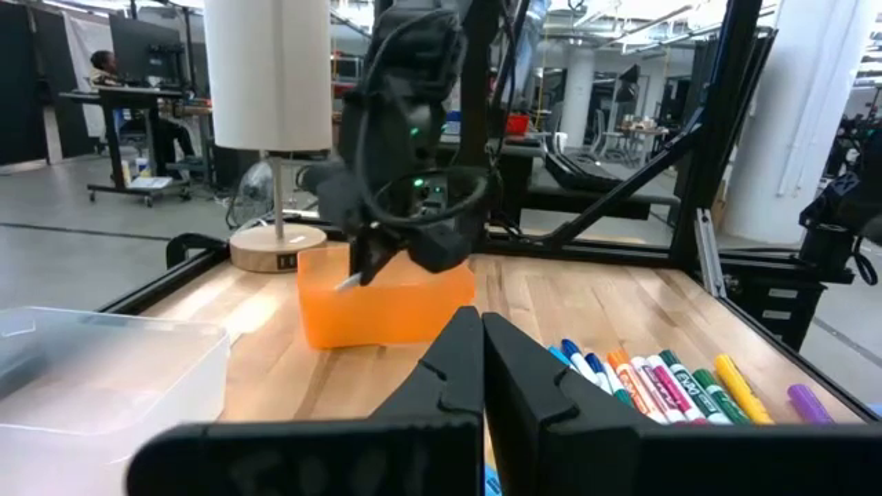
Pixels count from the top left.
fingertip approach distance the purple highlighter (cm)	19.0
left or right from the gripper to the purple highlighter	right
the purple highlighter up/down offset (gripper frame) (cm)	17.6 down
